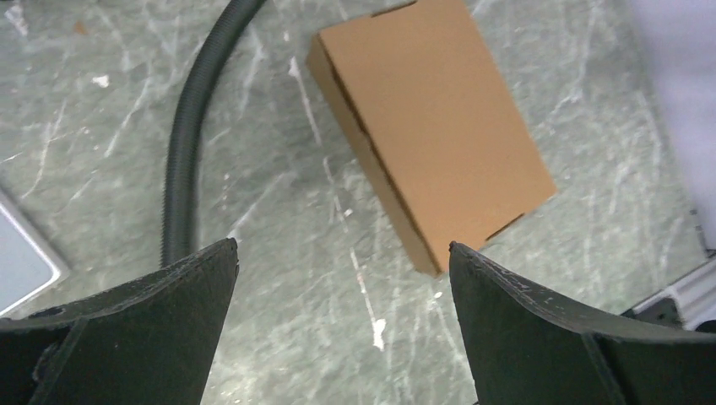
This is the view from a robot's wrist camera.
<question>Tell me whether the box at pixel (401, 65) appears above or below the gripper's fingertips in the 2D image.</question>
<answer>In the 2D image, the box at pixel (401, 65) is above the gripper's fingertips.</answer>
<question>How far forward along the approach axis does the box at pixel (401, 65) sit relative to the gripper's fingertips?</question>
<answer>About 10.2 in, forward only.</answer>
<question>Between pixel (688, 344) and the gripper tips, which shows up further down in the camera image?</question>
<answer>Pixel (688, 344) is further down in the camera image.</answer>
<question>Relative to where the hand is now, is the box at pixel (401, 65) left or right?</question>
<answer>I'm going with right.</answer>
